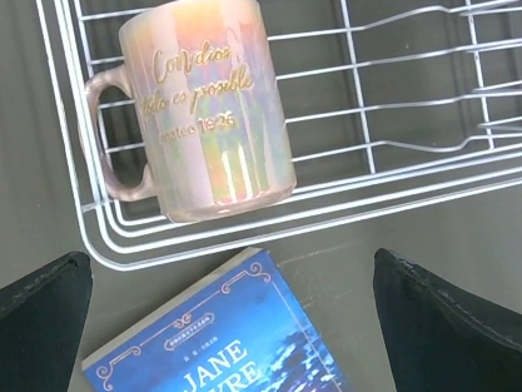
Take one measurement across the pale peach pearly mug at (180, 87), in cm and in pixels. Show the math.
Actual span ≈ 11.4 cm
Endpoints: (162, 5), (209, 218)
Span in pixels = √((209 − 162)² + (218 − 5)²) = 218 px
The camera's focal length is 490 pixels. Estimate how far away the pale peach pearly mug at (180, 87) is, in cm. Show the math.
Distance from the camera = focal length × actual span / span in pixels = 490 × 11.4 / 218 = 25.6 cm
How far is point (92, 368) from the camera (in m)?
0.319
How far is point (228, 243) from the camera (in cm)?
36.4
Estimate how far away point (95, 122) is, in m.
0.316
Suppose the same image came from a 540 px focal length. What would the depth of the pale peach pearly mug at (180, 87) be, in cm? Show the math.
Distance from the camera = focal length × actual span / span in pixels = 540 × 11.4 / 218 = 28.2 cm
